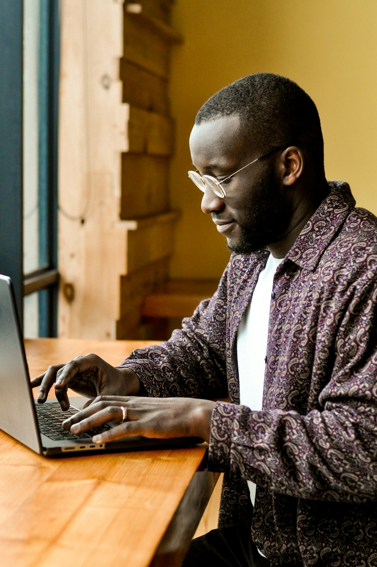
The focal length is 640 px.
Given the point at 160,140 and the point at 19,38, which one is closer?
the point at 19,38

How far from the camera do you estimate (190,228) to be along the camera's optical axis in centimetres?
333

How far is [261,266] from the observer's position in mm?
1382

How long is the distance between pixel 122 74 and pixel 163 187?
0.73 meters

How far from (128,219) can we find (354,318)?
6.00 ft

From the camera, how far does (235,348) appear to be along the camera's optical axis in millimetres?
1357

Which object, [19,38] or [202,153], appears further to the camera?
[19,38]

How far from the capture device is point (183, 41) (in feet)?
10.5

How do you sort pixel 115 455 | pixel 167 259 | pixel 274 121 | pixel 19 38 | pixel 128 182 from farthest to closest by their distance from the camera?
pixel 167 259 → pixel 128 182 → pixel 19 38 → pixel 274 121 → pixel 115 455

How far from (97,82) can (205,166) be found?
155 cm

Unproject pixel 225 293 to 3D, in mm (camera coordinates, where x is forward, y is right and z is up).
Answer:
(1467, 85, -22)

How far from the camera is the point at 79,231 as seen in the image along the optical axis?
269cm

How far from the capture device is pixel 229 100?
1.20 m

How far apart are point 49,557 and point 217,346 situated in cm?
76

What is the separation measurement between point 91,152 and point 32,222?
1.25ft

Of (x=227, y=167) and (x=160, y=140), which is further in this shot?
(x=160, y=140)

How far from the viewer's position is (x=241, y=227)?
123cm

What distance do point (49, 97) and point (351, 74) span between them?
4.72 feet

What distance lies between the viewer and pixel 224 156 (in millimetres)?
1186

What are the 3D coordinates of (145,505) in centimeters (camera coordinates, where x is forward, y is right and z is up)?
(83, -6, -29)

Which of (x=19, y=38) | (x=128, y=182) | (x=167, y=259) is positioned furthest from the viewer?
(x=167, y=259)

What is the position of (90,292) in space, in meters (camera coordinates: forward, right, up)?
(2.71, -0.42, -0.04)

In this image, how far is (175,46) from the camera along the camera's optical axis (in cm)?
320
